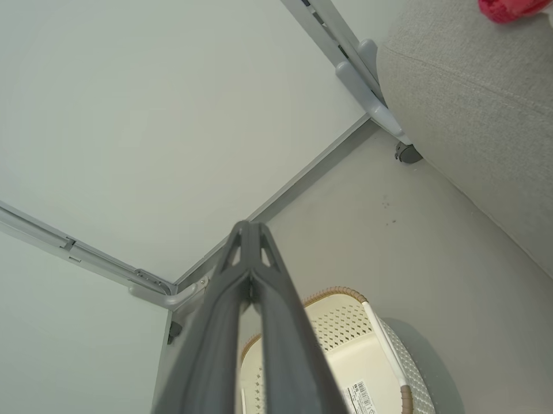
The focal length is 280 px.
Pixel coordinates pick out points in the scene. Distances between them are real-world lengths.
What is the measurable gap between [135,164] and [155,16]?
1.261 ft

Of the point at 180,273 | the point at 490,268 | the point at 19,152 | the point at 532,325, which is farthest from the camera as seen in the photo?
the point at 180,273

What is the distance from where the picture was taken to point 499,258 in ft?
1.56

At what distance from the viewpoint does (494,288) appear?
0.46 m

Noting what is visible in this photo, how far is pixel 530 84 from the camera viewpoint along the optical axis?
22.5 centimetres

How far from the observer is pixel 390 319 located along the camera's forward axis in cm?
53.9

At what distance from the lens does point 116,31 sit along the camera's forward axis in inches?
23.10

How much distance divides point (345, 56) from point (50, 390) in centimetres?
106.6

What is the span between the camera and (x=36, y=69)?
0.59 metres

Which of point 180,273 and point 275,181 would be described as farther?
point 180,273

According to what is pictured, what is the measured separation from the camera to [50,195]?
0.78 m

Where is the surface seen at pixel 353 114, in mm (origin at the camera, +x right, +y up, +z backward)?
(208, 254, -799)

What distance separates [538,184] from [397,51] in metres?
0.25

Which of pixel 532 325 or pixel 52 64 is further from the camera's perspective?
pixel 52 64

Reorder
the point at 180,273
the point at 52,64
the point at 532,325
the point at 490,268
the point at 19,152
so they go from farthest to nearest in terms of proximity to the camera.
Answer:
the point at 180,273 → the point at 19,152 → the point at 52,64 → the point at 490,268 → the point at 532,325

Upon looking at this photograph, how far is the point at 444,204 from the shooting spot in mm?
590

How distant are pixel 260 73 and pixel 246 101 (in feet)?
0.25

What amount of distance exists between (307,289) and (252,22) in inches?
25.32

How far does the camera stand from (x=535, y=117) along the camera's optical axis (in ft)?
0.73

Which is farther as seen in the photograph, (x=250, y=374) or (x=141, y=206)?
(x=141, y=206)

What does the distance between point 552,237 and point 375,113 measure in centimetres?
57.2

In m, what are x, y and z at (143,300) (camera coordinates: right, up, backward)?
(-0.454, -0.322, -0.913)

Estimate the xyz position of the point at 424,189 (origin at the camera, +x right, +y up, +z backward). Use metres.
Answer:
(0.312, 0.037, -0.641)
